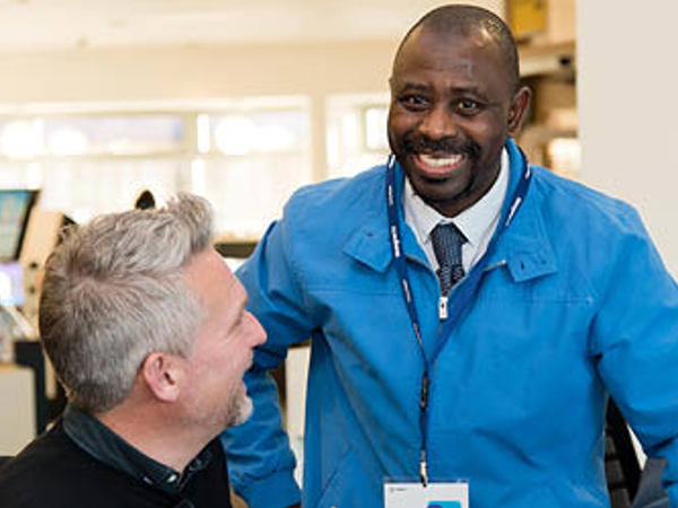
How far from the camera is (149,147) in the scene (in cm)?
1687

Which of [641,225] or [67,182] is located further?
[67,182]

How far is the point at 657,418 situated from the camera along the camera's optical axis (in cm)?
169

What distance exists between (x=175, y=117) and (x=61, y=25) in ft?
12.0

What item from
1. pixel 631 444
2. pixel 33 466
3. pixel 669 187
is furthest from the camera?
pixel 669 187

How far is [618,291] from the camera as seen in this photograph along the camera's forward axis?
1.71 meters

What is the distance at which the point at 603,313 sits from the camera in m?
1.71

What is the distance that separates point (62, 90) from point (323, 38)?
11.3 feet

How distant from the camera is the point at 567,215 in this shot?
5.83 feet

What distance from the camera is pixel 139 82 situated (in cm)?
1613

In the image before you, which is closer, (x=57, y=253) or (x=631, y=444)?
(x=57, y=253)

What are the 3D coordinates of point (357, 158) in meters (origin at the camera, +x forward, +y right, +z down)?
(16.48, 0.25, -1.26)

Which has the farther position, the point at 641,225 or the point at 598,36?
the point at 598,36

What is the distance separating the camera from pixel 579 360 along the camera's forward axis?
173 cm

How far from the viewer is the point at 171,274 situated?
1618 mm

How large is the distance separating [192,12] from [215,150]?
4762 millimetres

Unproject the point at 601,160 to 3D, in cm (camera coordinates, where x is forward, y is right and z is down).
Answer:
(360, 76, -27)

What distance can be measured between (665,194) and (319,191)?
1689mm

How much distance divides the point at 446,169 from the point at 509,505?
0.48 meters

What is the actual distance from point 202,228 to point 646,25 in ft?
6.77

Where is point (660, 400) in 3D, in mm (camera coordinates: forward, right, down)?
(1678, 434, 197)

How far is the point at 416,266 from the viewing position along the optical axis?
177 centimetres

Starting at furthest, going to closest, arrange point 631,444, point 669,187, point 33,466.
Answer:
point 669,187, point 631,444, point 33,466
